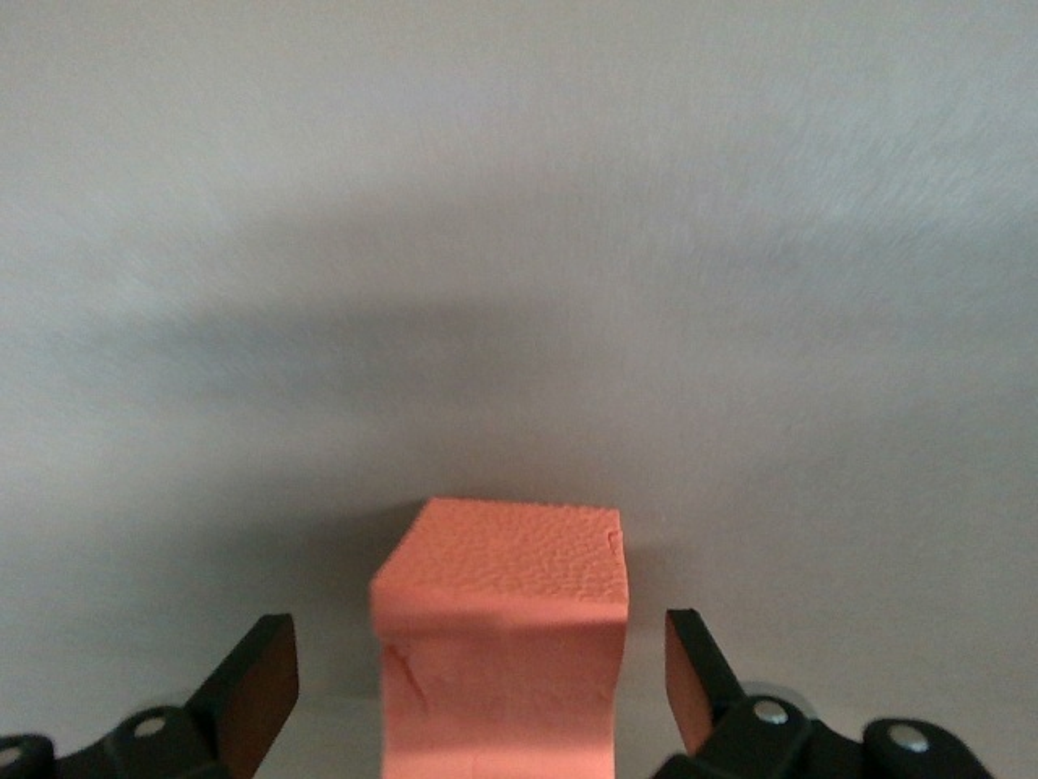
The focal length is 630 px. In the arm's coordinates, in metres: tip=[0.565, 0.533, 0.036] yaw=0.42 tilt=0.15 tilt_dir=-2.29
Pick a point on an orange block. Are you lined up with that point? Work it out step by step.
Orange block: at (500, 641)
Going straight down, the gripper lands at: (481, 620)
Gap right in the picture ~ 0.008 m
Gap up in the picture ~ 0.007 m, ignoring height (the point only appears below the landing spot because of the viewpoint)
Picture right, in the arm's axes = (cos(yaw), sin(yaw)) = (cos(0.42), sin(0.42)) = (0.913, 0.408)
Picture up, in the arm's axes = (-sin(yaw), cos(yaw)) = (-0.408, 0.913)
Move = gap right * picture right + gap up * picture up = 0.008 * (0.913, 0.408) + 0.007 * (-0.408, 0.913) = (0.004, 0.010) m
Goal = tip + move = (0.565, 0.533) + (0.004, 0.010) = (0.569, 0.543) m
Distance to move = sqrt(0.004**2 + 0.010**2) = 0.011 m
Lined up (within 0.02 m)? 0.011 < 0.02, so yes
